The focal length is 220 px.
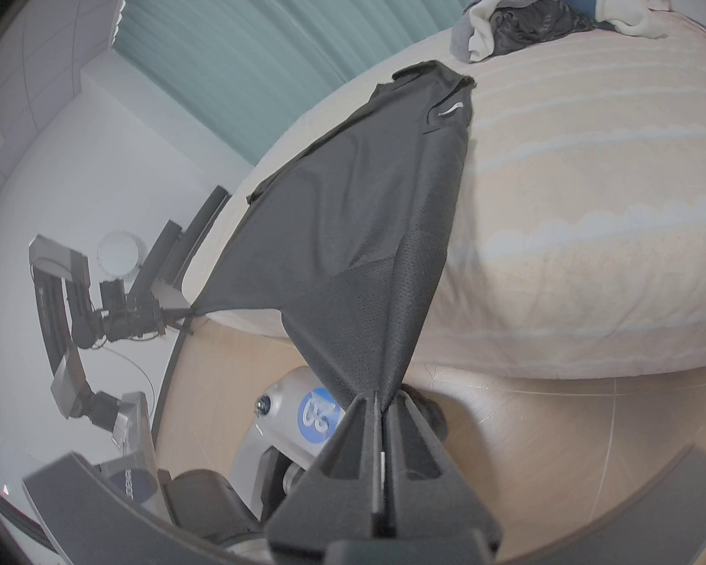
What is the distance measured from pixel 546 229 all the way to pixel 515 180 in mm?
46

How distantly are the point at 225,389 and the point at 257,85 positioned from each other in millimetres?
2366

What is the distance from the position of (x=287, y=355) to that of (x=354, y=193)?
0.83 m

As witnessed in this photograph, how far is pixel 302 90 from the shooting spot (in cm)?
149.8

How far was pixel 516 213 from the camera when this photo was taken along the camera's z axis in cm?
11.2

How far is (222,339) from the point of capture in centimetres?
144.4

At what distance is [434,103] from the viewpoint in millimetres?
227

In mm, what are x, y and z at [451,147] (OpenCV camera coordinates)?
(77, -108, 149)

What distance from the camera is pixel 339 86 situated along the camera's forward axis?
140.0cm

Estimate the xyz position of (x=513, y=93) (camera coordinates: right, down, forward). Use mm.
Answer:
(173, -210, 159)

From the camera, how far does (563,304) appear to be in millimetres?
99

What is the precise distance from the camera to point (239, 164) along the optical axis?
7.660 feet

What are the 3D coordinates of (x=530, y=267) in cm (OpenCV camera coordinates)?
(10.0, -0.8, 10.3)

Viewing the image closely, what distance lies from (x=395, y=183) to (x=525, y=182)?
0.375ft

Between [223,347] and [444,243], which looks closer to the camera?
[444,243]

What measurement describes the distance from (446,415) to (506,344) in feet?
1.22

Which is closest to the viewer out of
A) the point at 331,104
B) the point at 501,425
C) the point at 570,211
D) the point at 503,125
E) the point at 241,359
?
the point at 570,211

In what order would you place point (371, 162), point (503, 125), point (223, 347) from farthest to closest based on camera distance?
point (223, 347) > point (371, 162) > point (503, 125)

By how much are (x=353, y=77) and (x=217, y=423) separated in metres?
2.45

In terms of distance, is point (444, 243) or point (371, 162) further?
point (371, 162)

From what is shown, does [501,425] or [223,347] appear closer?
[501,425]

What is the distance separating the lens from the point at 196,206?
211.7 centimetres

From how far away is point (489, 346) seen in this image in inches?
6.46
